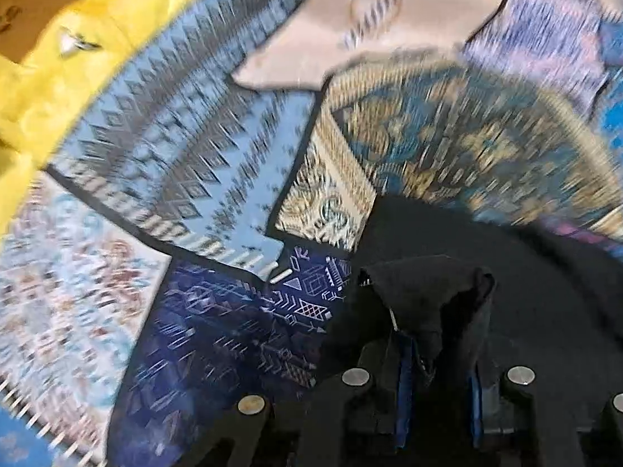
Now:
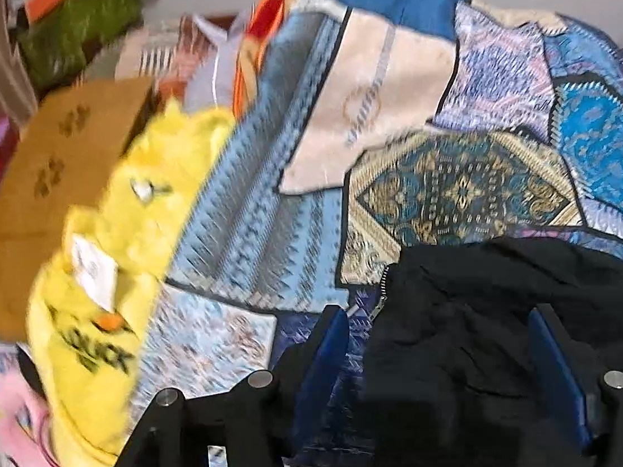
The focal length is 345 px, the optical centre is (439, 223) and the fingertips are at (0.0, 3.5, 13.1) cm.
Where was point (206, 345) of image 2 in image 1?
[70, 276]
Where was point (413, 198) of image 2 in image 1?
[415, 133]
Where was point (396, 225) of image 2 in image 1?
[378, 165]
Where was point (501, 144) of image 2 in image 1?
[548, 103]
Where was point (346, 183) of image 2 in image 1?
[325, 87]
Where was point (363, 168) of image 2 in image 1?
[355, 75]
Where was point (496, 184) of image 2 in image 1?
[535, 150]
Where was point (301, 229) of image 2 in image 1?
[243, 136]
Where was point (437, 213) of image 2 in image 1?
[445, 164]
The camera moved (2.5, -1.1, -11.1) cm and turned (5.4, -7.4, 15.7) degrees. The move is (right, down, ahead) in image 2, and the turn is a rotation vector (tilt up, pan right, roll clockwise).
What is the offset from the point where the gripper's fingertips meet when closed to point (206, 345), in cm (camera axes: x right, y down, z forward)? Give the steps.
Match in image 1: (70, 276)
Lens distortion: too large to triangulate
Depth by eye ≈ 23.7 cm
Right of the camera ≈ -20.3 cm
Down from the camera ≈ 10.6 cm
Offset = (right, down, depth) − fingertips = (-20.3, 10.6, 23.7) − (0.0, 3.5, 13.1) = (-20.3, 7.1, 10.6) cm
Would the fingertips close on that exact spot? no
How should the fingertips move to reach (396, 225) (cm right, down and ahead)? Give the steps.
Match in image 1: (378, 165)
Lens distortion: small
Without the rotation = (378, 165) rotated by (-5.4, 7.4, -15.7) degrees = (414, 210)
Disparity in x = 414 − 396 = 18 px
Pixels from centre = 414 − 439 = -25 px
Depth = (focal length × move right − pixels from centre × move ahead) / disparity = (345 × 2.5 − (-25) × (-11.1)) / 18 = (862.5 − 277.5) / 18 = 585 / 18 = 32.5 cm
Right of the camera = (x − centre x) × depth / focal length = (396 − 439) × 32.5 / 345 = -4.1 cm
Down from the camera = (y − centre y) × depth / focal length = (225 − 223) × 32.5 / 345 = 0.2 cm
Offset = (right, down, depth) − fingertips = (-4.1, 0.2, 32.5) − (0.0, 3.5, 13.1) = (-4.1, -3.3, 19.4) cm
Would the fingertips close on that exact spot? no
